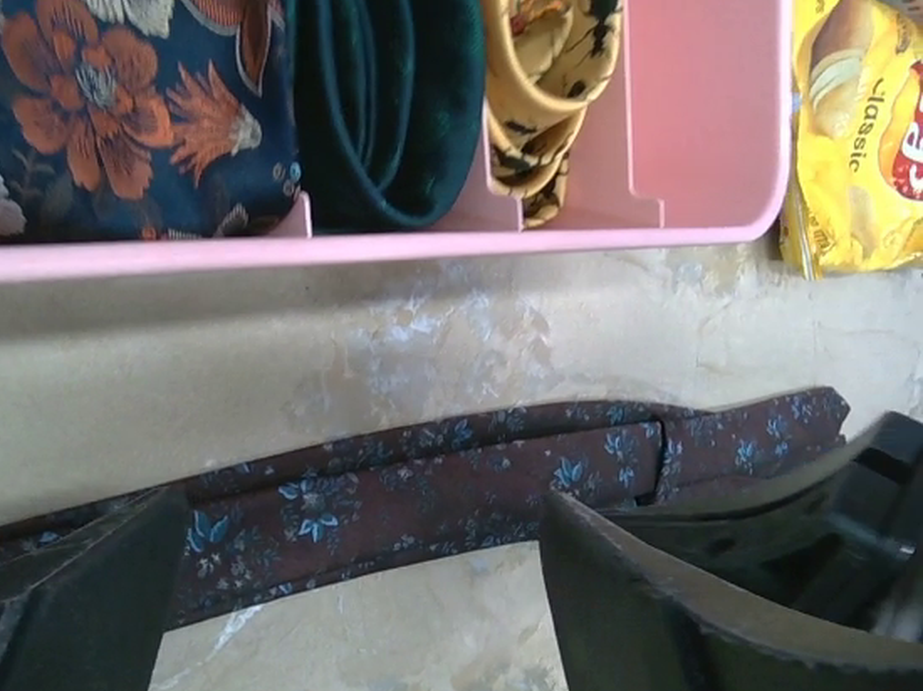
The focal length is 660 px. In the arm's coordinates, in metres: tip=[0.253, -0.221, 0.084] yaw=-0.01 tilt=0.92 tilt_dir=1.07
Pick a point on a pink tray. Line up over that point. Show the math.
Pink tray: at (682, 146)
Where the gripper would land: (245, 463)
Offset right in the image ≈ 0.144 m
Offset up in the image ≈ 0.111 m
Image right, in the arm's axes = (cos(yaw), sin(yaw)) = (cos(-0.01), sin(-0.01)) = (1.000, -0.010)
Image up, in the arm's axes = (-sin(yaw), cos(yaw)) = (0.010, 1.000)
Move = offset right × image right + offset up × image up = 0.144 × (1.000, -0.010) + 0.111 × (0.010, 1.000) = (0.145, 0.110) m
New position = tip + move = (0.253, -0.221) + (0.145, 0.110) = (0.398, -0.111) m
Distance to move = √(0.145² + 0.110²) = 0.182 m
Lined up before the move (within 0.02 m)? 0.182 ≥ 0.02, so no
